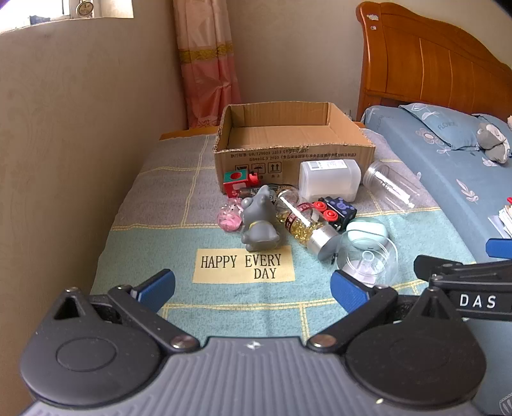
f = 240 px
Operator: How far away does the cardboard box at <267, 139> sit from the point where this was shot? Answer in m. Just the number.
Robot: 0.486
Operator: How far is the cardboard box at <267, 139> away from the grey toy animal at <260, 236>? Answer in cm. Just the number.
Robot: 28.3
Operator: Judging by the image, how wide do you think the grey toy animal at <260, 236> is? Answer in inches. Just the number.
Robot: 1.6
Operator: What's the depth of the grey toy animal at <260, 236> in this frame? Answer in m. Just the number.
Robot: 0.271
